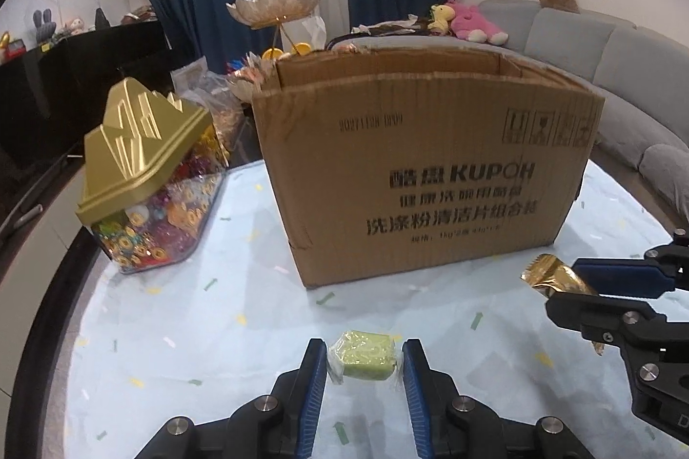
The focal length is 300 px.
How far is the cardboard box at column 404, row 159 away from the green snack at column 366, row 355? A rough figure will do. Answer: Around 11 centimetres.
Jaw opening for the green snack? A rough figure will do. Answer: 3 centimetres
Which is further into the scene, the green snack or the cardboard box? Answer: The cardboard box is further away.
